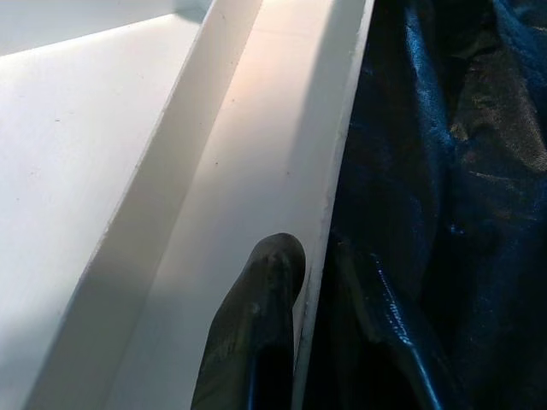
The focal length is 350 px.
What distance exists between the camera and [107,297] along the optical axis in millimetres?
104

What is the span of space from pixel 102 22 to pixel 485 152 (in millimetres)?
191

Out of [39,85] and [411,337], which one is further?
[39,85]

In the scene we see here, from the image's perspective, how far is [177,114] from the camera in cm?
13.0

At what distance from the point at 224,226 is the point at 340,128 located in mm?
53

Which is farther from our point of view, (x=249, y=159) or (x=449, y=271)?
(x=249, y=159)

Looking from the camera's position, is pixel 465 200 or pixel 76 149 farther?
pixel 76 149

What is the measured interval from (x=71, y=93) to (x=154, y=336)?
0.133m

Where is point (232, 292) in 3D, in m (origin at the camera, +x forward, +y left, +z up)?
(0.074, 0.009, -0.018)

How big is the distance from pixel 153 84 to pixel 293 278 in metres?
0.128

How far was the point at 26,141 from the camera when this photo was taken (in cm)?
16.3

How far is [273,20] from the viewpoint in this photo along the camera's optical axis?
0.537 feet

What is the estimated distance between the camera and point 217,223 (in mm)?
123

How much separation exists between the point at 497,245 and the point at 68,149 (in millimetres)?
175

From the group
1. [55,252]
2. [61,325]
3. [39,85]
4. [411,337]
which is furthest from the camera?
[39,85]

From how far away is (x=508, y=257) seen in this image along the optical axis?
10.5cm

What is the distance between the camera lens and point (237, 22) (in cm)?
15.4

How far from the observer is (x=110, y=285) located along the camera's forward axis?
0.346 feet

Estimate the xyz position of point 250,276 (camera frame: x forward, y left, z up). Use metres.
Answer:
(0.074, 0.006, -0.015)

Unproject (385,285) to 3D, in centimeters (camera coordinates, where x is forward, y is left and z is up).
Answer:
(6.9, -2.2, -1.6)

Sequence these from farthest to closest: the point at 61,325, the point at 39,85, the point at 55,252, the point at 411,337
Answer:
1. the point at 39,85
2. the point at 55,252
3. the point at 61,325
4. the point at 411,337

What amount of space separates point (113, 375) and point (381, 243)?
0.092 m

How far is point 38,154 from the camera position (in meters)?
0.159
